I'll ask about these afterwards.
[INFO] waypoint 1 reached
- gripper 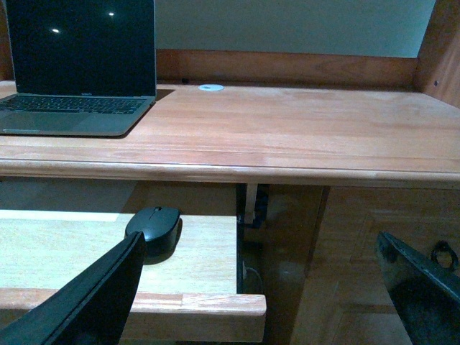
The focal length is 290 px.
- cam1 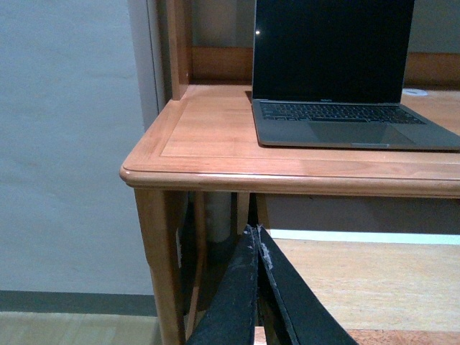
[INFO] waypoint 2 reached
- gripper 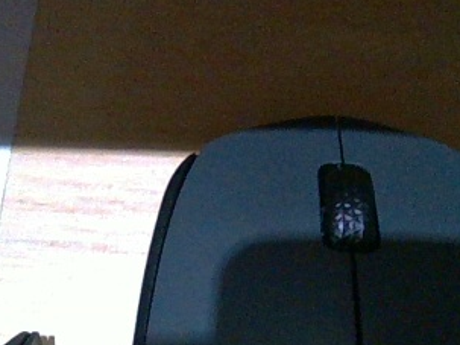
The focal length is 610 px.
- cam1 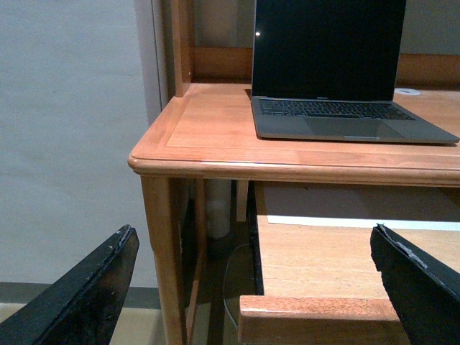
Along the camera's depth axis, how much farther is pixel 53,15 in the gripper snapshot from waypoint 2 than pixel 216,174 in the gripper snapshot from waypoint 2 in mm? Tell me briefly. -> Estimated 33mm.
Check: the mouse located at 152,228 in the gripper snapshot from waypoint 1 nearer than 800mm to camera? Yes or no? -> Yes
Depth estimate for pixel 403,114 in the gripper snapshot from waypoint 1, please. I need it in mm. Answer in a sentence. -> Pixel 403,114 in the gripper snapshot from waypoint 1 sits about 564mm away.
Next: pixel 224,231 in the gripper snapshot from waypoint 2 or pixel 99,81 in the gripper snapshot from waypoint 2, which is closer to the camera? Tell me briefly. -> Pixel 224,231 in the gripper snapshot from waypoint 2, I think.
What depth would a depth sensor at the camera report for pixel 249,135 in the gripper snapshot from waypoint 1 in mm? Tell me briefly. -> Depth: 444mm.
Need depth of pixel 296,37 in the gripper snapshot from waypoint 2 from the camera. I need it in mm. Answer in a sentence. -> The depth is 125mm.
